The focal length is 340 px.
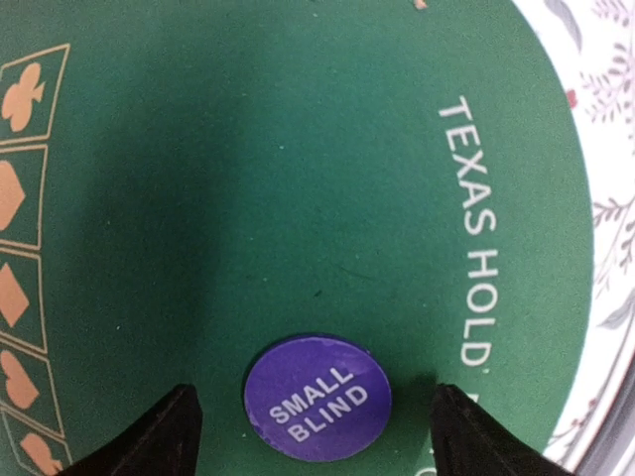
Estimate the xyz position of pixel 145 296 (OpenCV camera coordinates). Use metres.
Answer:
(-0.057, 0.021, 0.103)

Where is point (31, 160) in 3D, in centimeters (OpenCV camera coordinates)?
(-11.8, -3.1, 10.5)

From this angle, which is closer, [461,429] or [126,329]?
[461,429]

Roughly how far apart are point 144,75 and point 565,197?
15.1 cm

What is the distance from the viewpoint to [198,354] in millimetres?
102

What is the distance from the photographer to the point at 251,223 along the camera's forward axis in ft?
0.326

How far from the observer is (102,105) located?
102 millimetres

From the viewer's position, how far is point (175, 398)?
0.082 m

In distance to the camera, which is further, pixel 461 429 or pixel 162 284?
pixel 162 284

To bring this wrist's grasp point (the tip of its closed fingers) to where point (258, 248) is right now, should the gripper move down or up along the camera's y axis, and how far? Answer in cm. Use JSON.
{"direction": "up", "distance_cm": 4.7}

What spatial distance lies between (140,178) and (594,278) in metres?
0.164

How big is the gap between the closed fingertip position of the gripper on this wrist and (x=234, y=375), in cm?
2.8

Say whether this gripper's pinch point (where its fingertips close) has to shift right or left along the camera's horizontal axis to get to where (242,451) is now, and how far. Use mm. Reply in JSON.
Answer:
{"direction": "left", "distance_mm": 26}

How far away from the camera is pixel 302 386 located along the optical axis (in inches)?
3.80

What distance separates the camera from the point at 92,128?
10.2 centimetres

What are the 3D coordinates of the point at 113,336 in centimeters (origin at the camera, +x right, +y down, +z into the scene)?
(-7.3, 3.7, 10.4)

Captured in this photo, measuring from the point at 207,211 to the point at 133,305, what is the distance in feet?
0.142

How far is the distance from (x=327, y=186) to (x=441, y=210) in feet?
0.113

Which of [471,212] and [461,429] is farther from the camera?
[471,212]

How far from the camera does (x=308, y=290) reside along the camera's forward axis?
3.89 inches

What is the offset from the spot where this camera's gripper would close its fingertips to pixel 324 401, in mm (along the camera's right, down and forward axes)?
(3, 0, 3)

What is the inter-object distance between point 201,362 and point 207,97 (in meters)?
0.086

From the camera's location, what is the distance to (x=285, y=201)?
3.88 inches

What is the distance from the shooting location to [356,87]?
9.6 centimetres

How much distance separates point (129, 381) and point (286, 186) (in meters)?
0.091
